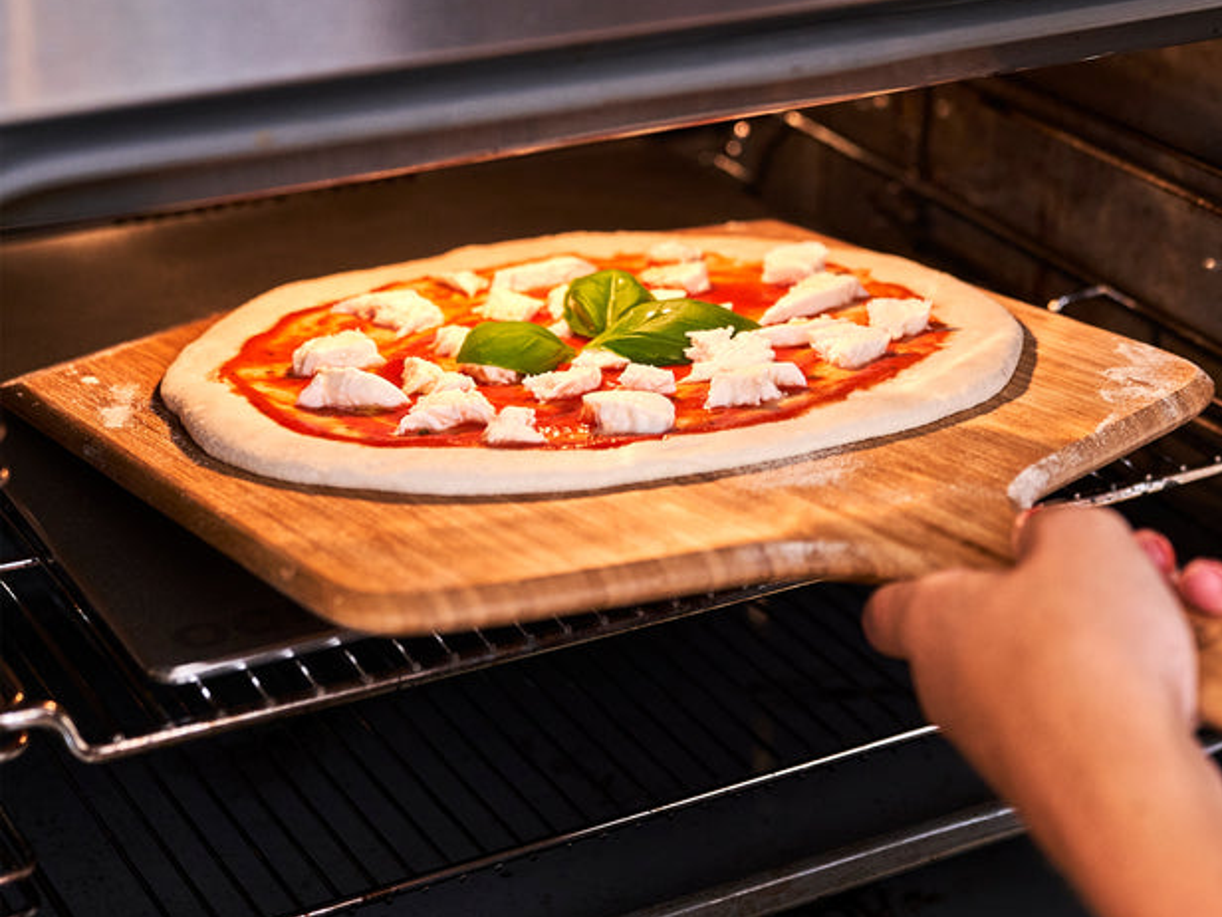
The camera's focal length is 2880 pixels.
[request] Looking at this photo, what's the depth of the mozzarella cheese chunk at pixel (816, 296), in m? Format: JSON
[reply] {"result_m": 1.002}
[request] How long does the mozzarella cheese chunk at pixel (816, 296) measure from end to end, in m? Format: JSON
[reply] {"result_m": 0.035}
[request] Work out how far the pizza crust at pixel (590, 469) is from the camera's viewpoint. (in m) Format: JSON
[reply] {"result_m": 0.875}
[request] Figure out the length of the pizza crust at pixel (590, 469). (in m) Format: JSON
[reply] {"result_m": 0.267}
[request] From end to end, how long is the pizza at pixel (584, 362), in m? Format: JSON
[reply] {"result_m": 0.285}
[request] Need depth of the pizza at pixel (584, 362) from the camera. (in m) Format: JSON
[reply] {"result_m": 0.951}
